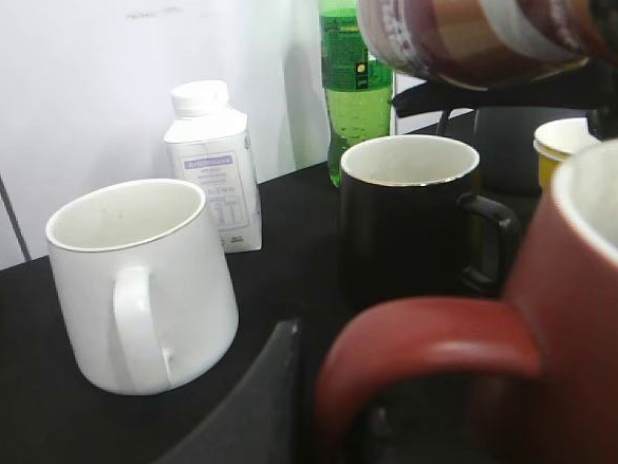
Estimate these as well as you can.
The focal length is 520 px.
(1) What's the straight distance from the black mug at [416, 227] over to the green bottle at [356, 78]?
Solution: 0.193 m
(2) What's the spatial distance between point [158, 165] and point [269, 191]?
Solution: 0.100 m
(3) Between the white carton at [213, 162] and the green bottle at [356, 78], what's closest to the camera?
Solution: the white carton
(4) The black mug at [416, 227] is how far from the camera?
Solution: 0.280 m
